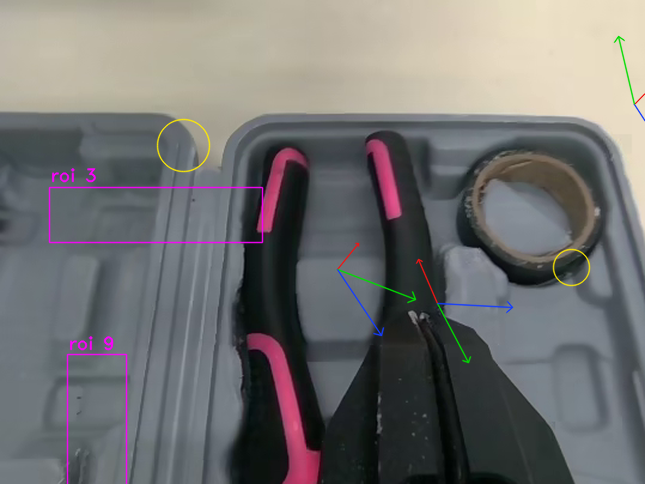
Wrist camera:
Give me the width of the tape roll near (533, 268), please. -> 1.7 inches.
